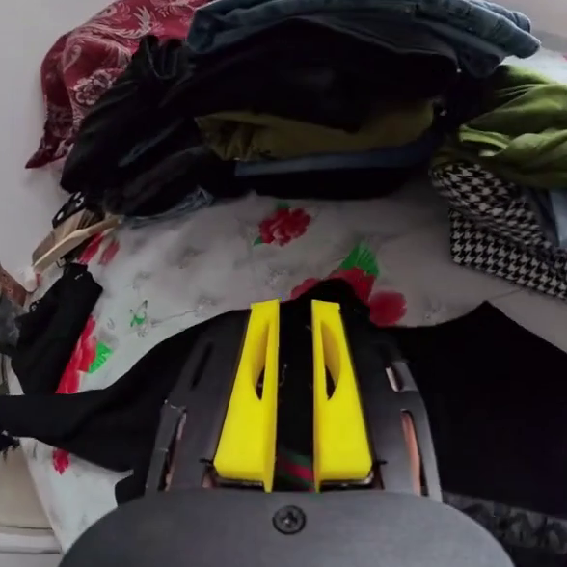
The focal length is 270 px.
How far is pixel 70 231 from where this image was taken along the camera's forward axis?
1.922ft

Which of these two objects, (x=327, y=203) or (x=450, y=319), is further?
(x=327, y=203)

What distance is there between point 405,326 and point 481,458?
0.129 m

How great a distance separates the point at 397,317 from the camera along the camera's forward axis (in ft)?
0.765

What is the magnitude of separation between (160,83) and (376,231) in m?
0.333

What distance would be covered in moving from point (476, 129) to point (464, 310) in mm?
150

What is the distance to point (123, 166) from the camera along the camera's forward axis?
39.9cm

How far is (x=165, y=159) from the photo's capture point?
15.81 inches

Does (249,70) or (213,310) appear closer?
(249,70)

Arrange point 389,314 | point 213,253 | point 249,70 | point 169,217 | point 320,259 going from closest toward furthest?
point 249,70
point 389,314
point 320,259
point 213,253
point 169,217

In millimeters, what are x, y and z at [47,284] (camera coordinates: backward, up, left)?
(-644, 13, 722)

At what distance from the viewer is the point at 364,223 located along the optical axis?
1.002 ft

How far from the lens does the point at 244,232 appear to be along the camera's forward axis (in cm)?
37.6

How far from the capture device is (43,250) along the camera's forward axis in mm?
615

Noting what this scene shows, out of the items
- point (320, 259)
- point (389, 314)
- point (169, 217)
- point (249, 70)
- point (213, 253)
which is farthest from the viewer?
point (169, 217)

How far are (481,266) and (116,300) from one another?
519 millimetres

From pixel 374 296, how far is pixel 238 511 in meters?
0.236

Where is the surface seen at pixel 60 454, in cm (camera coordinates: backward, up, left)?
(-29.4, -27.2, 37.1)

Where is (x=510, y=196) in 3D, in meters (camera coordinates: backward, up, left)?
(-0.133, 0.059, -0.144)

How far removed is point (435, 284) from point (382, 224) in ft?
0.315

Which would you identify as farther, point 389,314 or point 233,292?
point 233,292

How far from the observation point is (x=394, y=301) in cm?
24.2

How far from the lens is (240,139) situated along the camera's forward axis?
303mm
